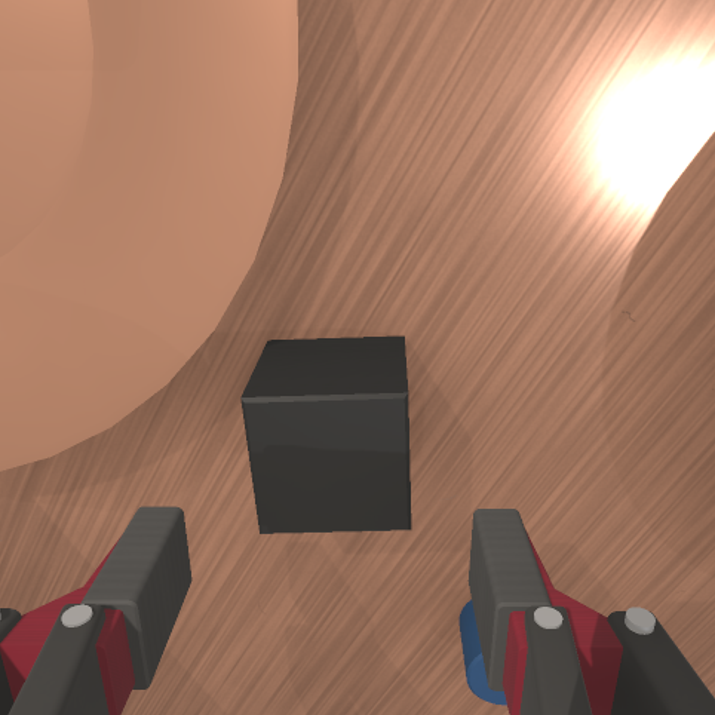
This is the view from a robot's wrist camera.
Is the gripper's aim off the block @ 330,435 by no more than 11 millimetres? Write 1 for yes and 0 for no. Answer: 0
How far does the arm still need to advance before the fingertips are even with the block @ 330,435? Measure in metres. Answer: roughly 0.011 metres
